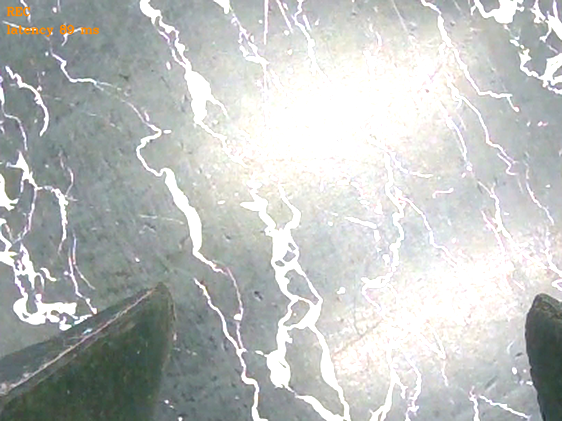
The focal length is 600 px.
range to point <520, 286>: 13.8 inches
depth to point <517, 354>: 13.7 inches
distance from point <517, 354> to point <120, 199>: 9.9 inches
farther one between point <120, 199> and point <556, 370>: point <120, 199>
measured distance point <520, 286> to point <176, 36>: 9.8 inches
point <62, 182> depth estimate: 13.4 inches
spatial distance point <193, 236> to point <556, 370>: 9.7 inches
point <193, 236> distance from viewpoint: 13.5 inches
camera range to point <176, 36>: 13.6 inches
